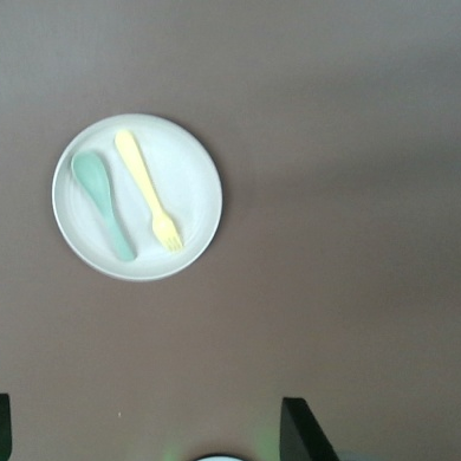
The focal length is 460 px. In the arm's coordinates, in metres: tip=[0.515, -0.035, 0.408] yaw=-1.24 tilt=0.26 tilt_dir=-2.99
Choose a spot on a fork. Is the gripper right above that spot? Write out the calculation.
Fork: pixel (164, 228)
Spot straight below the gripper: (181, 191)
Error right in the picture ≈ -0.019 m
Error up in the picture ≈ -0.044 m
Picture right, in the arm's axes = (cos(yaw), sin(yaw)) = (cos(-1.24), sin(-1.24)) = (0.325, -0.946)
Picture up, in the arm's axes = (-sin(yaw), cos(yaw)) = (0.946, 0.325)
Move = error right × picture right + error up × picture up = -0.019 × (0.325, -0.946) + (-0.044) × (0.946, 0.325) = (-0.048, 0.004) m
New position = tip + move = (0.515, -0.035) + (-0.048, 0.004) = (0.467, -0.031) m
Distance to move = √((-0.048)² + 0.004²) = 0.048 m
Lined up (within 0.02 m)? 0.048 ≥ 0.02, so no
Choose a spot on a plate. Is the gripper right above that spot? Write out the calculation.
Plate: pixel (183, 171)
Spot straight below the gripper: (181, 191)
Error right in the picture ≈ 0.004 m
Error up in the picture ≈ 0.023 m
Picture right, in the arm's axes = (cos(yaw), sin(yaw)) = (cos(-1.24), sin(-1.24)) = (0.325, -0.946)
Picture up, in the arm's axes = (-sin(yaw), cos(yaw)) = (0.946, 0.325)
Move = error right × picture right + error up × picture up = 0.004 × (0.325, -0.946) + 0.023 × (0.946, 0.325) = (0.023, 0.004) m
New position = tip + move = (0.515, -0.035) + (0.023, 0.004) = (0.538, -0.031) m
Distance to move = √(0.023² + 0.004²) = 0.023 m
Lined up (within 0.02 m)? 0.023 ≥ 0.02, so no
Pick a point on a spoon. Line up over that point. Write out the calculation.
Spoon: pixel (89, 168)
Spot straight below the gripper: (181, 191)
Error right in the picture ≈ -0.104 m
Error up in the picture ≈ 0.029 m
Picture right, in the arm's axes = (cos(yaw), sin(yaw)) = (cos(-1.24), sin(-1.24)) = (0.325, -0.946)
Picture up, in the arm's axes = (-sin(yaw), cos(yaw)) = (0.946, 0.325)
Move = error right × picture right + error up × picture up = -0.104 × (0.325, -0.946) + 0.029 × (0.946, 0.325) = (-0.006, 0.108) m
New position = tip + move = (0.515, -0.035) + (-0.006, 0.108) = (0.509, 0.073) m
Distance to move = √((-0.006)² + 0.108²) = 0.108 m
Lined up already (within 0.02 m)? 0.108 ≥ 0.02, so no
